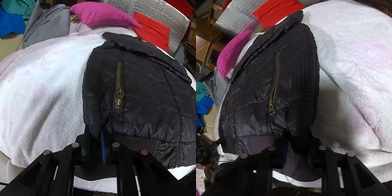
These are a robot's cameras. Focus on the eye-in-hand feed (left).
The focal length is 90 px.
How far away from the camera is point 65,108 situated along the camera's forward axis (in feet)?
0.533

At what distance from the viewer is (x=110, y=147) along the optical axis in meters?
0.074

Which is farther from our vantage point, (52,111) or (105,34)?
(105,34)

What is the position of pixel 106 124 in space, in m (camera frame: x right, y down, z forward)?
(0.013, 0.037, 0.130)

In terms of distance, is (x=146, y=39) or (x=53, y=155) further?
(x=146, y=39)

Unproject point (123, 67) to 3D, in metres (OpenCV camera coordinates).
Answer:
(0.065, -0.078, 0.223)

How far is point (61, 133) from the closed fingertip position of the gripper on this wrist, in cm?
5.7

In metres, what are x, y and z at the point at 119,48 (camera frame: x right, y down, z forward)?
(0.078, -0.177, 0.291)

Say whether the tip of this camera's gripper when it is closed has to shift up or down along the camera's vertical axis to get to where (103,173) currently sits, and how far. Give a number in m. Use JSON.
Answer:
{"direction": "down", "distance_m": 0.053}

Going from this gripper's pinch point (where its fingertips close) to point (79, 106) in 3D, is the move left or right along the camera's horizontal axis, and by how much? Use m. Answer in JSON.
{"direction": "left", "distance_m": 0.027}

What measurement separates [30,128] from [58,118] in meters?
0.061

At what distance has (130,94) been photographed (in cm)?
17.1

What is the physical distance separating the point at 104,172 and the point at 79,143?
0.059m

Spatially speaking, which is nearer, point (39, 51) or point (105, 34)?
point (39, 51)

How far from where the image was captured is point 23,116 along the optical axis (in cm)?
14.0

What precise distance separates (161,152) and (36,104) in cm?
26.0

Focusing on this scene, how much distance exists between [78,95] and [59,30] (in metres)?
0.436

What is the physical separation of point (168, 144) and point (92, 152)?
0.147 metres

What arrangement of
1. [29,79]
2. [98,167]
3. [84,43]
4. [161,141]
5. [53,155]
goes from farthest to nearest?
[84,43], [29,79], [161,141], [98,167], [53,155]

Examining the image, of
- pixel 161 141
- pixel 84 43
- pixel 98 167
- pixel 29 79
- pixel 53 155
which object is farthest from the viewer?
pixel 84 43

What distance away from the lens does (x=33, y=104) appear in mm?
157

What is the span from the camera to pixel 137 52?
289 mm

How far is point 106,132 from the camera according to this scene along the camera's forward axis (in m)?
0.098

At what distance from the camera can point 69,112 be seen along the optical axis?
6.24 inches

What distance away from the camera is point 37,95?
16.9 cm

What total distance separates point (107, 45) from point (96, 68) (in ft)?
0.488

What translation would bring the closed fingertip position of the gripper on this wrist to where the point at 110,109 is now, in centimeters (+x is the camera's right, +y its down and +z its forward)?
(2.5, -2.4, 1.4)
